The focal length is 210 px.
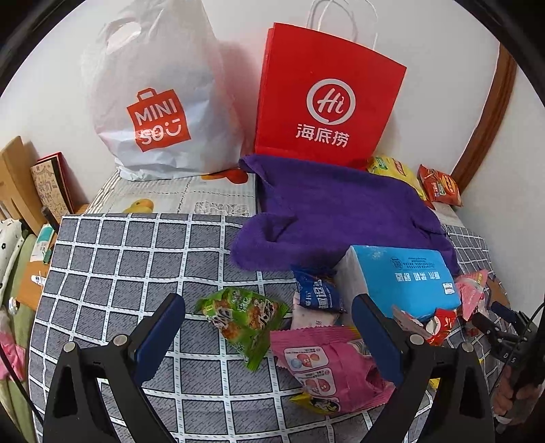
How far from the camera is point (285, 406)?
13.5 cm

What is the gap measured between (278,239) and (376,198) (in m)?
0.242

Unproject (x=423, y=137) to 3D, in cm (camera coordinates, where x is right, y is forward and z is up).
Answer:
(43.2, 41.5, 27.7)

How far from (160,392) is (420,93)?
2.288ft

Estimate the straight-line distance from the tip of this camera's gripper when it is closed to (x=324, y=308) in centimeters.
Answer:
8.5

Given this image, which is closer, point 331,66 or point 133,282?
point 133,282

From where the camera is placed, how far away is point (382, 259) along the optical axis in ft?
0.616

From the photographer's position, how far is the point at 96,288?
172mm

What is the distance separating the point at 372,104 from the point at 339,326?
0.344 metres

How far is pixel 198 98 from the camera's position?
0.229 meters

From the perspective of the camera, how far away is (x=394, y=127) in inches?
15.84

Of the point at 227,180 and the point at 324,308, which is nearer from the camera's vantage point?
the point at 324,308

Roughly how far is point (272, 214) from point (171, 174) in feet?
0.671

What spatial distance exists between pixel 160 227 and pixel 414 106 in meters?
0.600

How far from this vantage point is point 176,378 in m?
0.137

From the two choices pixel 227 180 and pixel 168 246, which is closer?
pixel 168 246

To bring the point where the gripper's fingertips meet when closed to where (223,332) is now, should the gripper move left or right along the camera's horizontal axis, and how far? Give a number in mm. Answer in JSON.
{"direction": "left", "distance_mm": 36}

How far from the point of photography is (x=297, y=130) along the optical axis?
0.321 metres

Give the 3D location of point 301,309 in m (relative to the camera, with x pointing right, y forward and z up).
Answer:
(0.032, 0.188, -0.069)

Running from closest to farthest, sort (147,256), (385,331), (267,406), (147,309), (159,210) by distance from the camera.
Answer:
(385,331) → (267,406) → (147,309) → (147,256) → (159,210)

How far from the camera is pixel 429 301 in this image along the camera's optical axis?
0.534 ft

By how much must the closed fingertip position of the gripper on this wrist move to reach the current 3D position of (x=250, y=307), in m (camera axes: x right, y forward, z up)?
(-0.013, 0.024, -0.019)

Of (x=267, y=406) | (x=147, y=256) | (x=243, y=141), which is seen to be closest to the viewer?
(x=267, y=406)

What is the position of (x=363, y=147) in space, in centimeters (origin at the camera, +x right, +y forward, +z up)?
(18.0, 33.9, 16.7)

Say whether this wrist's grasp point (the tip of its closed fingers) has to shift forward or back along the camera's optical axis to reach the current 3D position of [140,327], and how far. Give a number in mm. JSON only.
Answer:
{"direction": "back", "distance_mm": 60}

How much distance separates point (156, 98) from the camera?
0.697 ft

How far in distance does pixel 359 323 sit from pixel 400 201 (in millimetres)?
368
